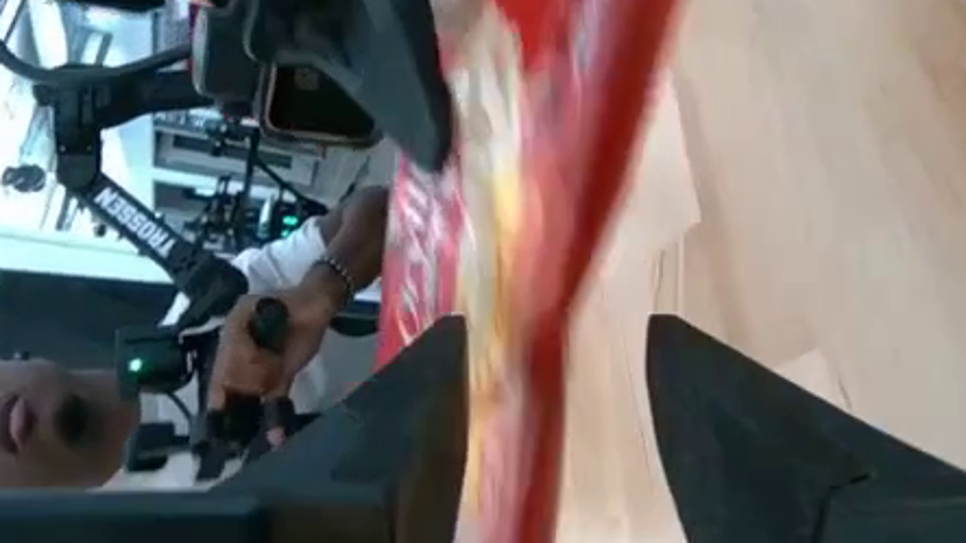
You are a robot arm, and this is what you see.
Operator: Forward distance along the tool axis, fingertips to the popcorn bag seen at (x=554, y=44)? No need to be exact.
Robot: 3cm
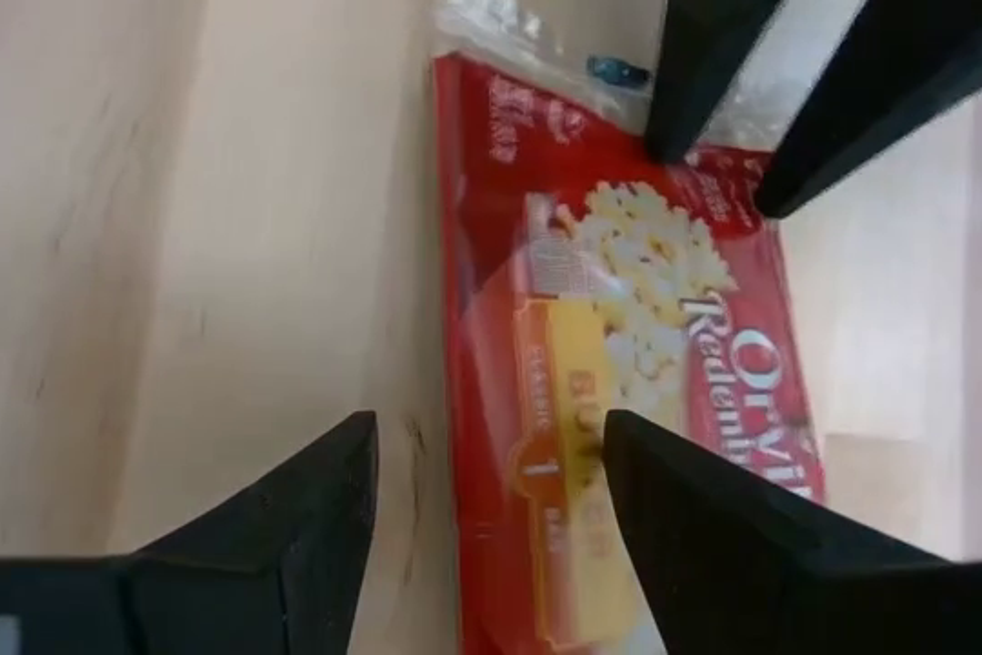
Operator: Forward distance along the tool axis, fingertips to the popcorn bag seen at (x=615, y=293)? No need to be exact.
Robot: 2cm
